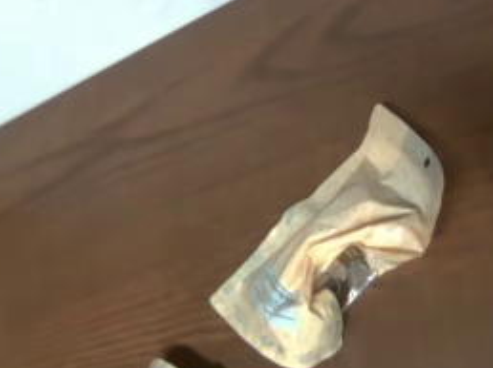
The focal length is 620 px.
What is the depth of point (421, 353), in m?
0.46
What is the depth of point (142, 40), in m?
0.70
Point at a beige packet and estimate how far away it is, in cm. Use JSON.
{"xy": [352, 231], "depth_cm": 45.5}
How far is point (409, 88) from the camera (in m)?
0.53
